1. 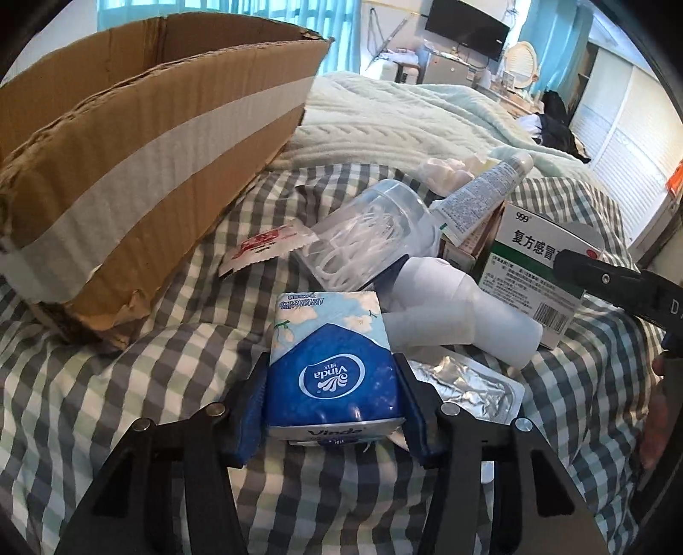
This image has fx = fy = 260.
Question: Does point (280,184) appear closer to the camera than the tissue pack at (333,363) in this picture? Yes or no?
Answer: No.

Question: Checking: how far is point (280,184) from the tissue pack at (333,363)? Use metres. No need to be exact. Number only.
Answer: 0.19

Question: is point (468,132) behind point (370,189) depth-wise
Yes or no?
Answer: Yes.

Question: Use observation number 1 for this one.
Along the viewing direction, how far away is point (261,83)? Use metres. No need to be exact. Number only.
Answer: 0.11

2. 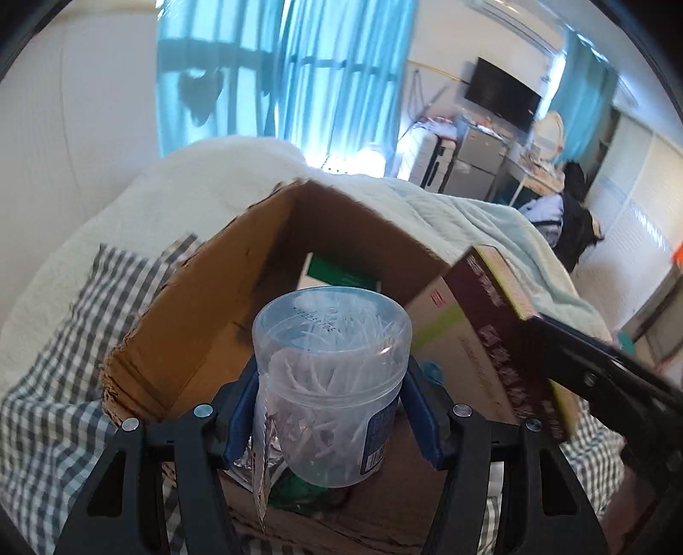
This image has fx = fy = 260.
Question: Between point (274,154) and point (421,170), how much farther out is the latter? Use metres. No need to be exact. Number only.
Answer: 1.16

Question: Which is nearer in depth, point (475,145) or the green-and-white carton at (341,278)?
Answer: green-and-white carton at (341,278)

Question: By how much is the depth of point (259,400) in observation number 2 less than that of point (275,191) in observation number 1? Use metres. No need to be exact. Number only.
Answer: 0.14

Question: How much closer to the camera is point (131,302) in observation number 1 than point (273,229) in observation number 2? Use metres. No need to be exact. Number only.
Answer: 0.17

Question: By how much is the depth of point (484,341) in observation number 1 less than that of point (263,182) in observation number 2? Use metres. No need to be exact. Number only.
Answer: 0.36

